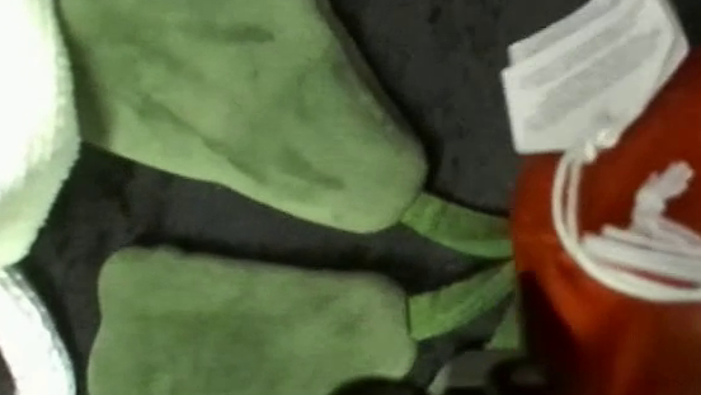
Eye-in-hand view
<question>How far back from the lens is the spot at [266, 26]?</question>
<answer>0.19 m</answer>
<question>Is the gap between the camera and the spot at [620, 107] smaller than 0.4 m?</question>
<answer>yes</answer>
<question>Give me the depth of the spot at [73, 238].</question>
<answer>0.25 m</answer>
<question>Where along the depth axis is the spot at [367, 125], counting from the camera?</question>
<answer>0.19 m</answer>
